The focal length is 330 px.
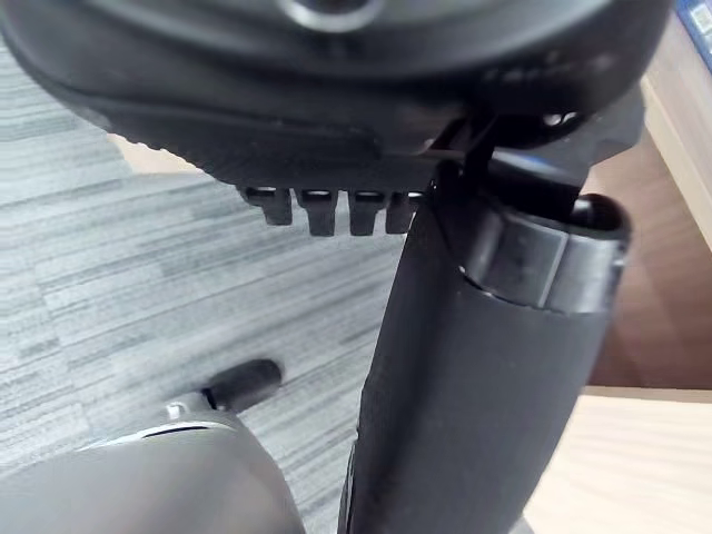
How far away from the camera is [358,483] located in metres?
0.070

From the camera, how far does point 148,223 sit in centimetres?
56.2

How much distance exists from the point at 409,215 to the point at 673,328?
2.598 feet

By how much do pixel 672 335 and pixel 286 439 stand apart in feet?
2.495

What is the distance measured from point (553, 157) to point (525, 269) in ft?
0.069

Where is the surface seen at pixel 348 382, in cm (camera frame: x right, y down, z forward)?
(-3.6, 17.8, 60.9)

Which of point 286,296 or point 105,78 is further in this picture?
point 286,296

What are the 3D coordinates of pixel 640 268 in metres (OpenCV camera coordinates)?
(0.543, -0.033, 0.659)

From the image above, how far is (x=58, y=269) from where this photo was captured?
509mm

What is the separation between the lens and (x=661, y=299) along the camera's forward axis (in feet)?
2.116

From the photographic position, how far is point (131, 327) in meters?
0.522

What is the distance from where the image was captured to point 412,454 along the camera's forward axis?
56 millimetres

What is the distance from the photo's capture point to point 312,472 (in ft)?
1.829

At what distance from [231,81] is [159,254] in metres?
0.615

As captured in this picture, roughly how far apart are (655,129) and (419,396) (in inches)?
15.16

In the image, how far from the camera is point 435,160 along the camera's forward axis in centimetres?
6.9

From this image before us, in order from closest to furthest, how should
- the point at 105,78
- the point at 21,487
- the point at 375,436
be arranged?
the point at 105,78, the point at 375,436, the point at 21,487

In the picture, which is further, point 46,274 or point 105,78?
point 46,274

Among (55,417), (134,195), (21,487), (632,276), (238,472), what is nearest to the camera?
(21,487)

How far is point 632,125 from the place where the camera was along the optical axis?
63 millimetres

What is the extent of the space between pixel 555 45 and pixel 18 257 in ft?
2.348

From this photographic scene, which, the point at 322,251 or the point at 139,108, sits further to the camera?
the point at 322,251

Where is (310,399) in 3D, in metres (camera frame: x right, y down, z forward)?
(-0.100, 0.201, 0.582)
